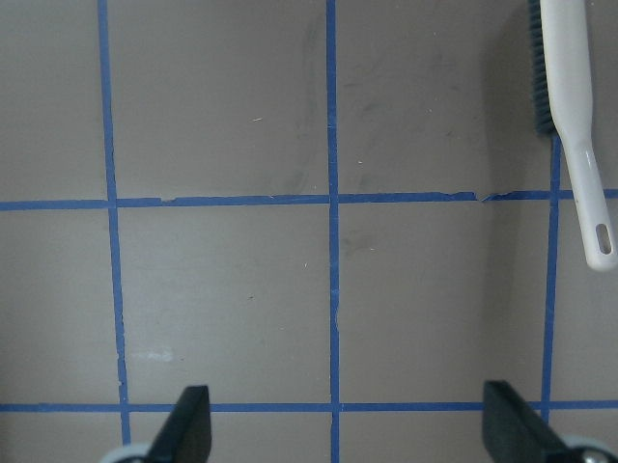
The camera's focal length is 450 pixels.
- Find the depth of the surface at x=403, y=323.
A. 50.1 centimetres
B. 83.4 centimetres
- A. 50.1 centimetres
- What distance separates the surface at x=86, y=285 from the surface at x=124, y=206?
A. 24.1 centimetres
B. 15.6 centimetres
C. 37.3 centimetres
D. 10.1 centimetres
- D. 10.1 centimetres
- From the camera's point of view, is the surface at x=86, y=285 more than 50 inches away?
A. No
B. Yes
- A. No
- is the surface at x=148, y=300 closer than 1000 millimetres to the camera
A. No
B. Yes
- B. Yes
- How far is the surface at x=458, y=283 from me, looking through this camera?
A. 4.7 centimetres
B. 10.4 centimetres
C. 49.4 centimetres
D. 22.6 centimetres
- C. 49.4 centimetres
